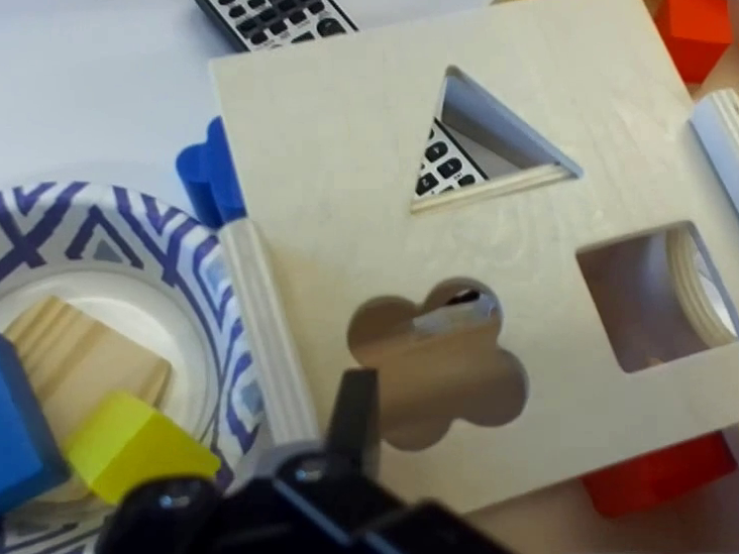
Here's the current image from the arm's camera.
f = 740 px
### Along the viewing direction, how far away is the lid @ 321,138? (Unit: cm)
19.3

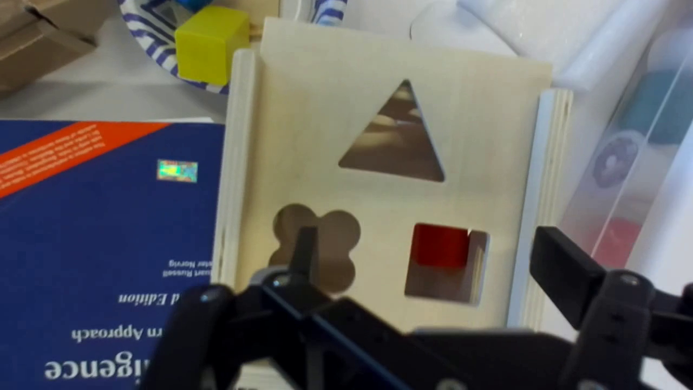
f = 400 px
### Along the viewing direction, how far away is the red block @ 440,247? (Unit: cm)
18.3

